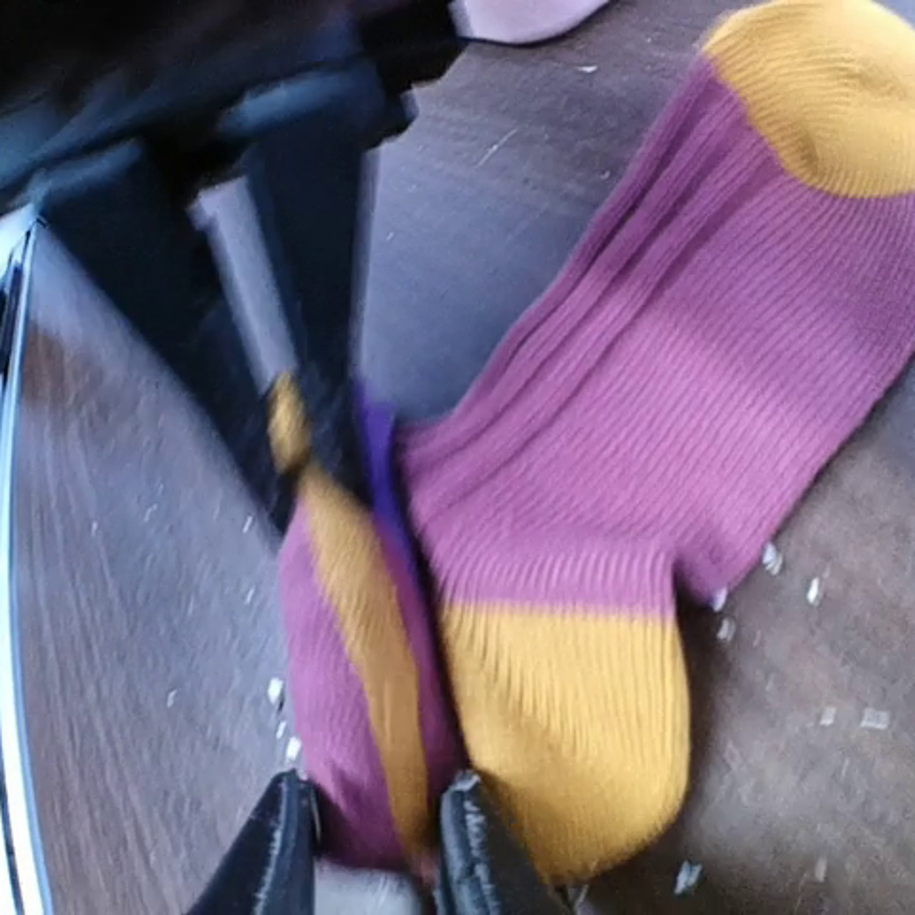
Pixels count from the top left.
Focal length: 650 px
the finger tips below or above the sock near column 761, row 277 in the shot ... below
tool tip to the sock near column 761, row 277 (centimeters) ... 11.5
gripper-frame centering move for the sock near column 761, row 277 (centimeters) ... 7.3 to the right / 7.6 up
